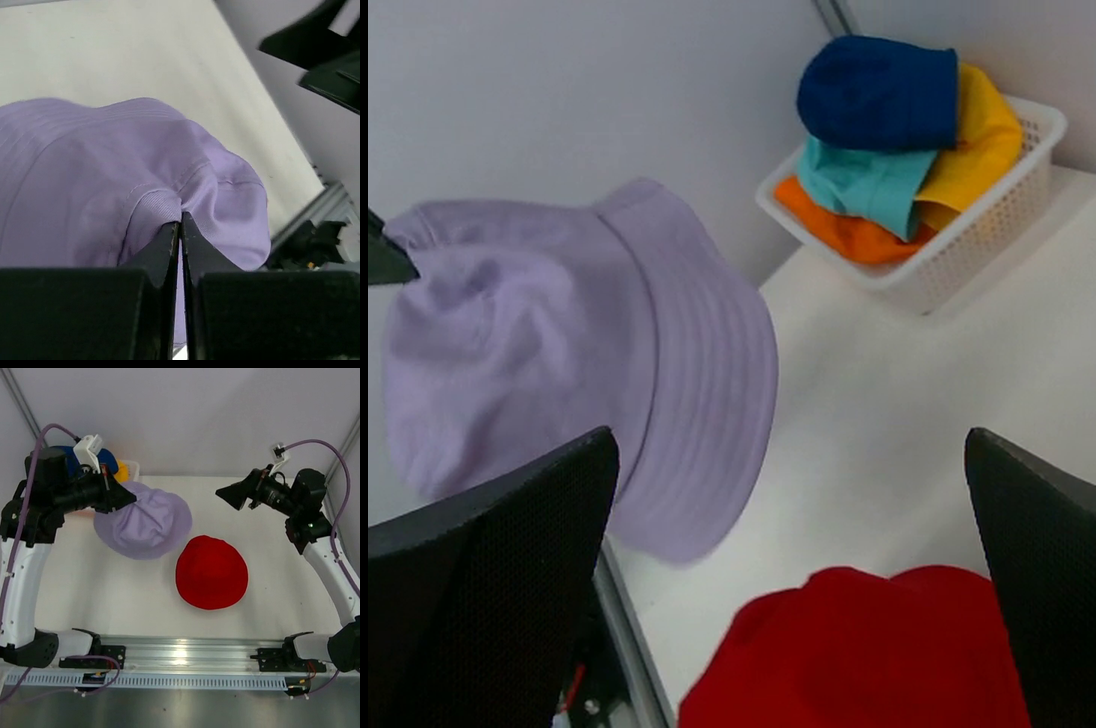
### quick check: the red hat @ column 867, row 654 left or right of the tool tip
right

